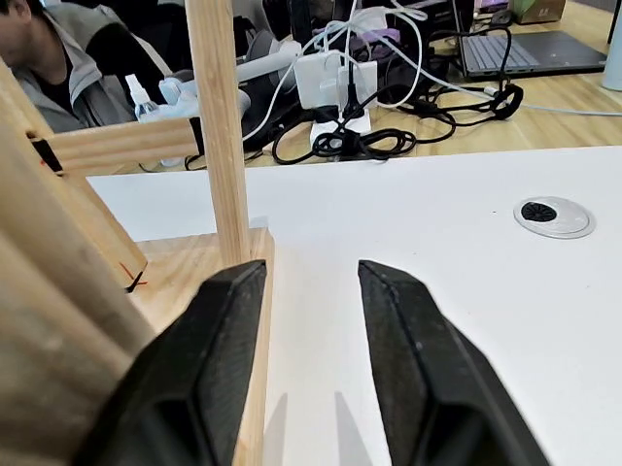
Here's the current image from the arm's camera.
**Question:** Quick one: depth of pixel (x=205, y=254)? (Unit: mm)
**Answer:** About 273 millimetres.

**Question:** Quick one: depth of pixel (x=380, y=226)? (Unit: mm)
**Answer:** About 292 millimetres.

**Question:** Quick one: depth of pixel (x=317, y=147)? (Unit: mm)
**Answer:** About 439 millimetres.

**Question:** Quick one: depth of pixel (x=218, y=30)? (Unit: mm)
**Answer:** About 144 millimetres.

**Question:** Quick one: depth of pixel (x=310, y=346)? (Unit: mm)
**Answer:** About 211 millimetres.

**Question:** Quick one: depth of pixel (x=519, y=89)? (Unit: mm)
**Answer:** About 428 millimetres.

